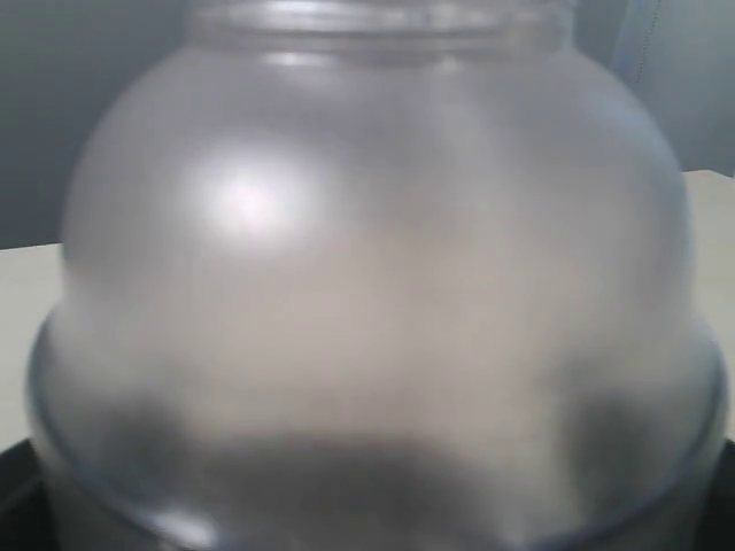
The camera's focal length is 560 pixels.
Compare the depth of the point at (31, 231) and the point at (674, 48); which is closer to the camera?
The point at (31, 231) is nearer the lens.

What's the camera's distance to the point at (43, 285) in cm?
About 39.7 centimeters.

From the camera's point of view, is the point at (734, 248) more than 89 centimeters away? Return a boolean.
false

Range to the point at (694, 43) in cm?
It's roughly 94.6 centimeters from the lens.

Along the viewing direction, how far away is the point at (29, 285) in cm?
That's 39.5 centimeters.

